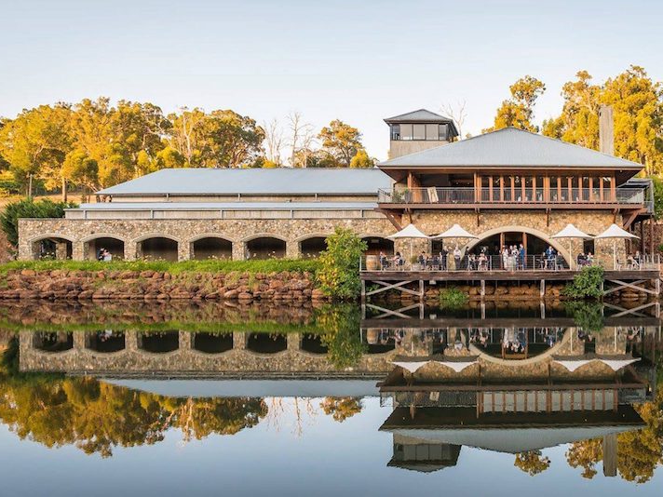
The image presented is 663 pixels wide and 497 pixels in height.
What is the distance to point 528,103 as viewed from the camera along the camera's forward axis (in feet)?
194

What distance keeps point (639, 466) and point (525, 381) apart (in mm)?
4428

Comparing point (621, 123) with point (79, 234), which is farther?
point (621, 123)

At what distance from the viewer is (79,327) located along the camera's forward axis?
76.9 ft

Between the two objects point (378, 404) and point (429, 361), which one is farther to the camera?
point (429, 361)

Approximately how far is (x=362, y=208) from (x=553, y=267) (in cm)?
1065

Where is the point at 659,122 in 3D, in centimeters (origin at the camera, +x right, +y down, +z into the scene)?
(2934, -1128, 5790)

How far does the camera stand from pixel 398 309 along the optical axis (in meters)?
27.4

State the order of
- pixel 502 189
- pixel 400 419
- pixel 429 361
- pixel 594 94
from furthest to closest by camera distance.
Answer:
pixel 594 94 > pixel 502 189 > pixel 429 361 > pixel 400 419

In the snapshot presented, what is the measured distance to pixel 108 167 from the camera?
183 ft

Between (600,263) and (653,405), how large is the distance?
19616 millimetres

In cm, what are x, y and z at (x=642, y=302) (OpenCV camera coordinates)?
(1363, 238, 2836)

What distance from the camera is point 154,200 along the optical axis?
3959 centimetres

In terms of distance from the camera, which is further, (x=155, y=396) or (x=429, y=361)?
(x=429, y=361)

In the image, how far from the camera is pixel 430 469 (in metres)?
9.55

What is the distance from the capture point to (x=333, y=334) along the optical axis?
68.6 feet

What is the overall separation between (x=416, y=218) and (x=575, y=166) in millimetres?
7671

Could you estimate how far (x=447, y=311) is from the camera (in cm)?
2629

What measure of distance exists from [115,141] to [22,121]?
852 cm

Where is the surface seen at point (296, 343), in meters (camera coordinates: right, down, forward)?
(-1.05, 2.86, 19.48)

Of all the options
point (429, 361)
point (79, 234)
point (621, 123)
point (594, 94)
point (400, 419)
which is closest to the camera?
point (400, 419)

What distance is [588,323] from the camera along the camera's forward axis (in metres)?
21.9

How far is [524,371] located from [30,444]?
402 inches
